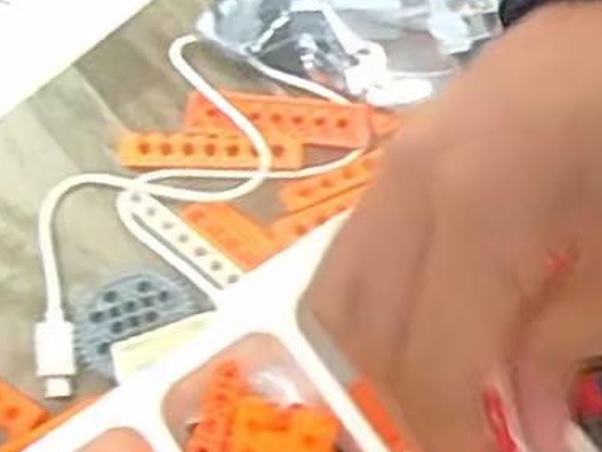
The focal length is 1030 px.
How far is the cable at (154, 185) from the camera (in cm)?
34.8
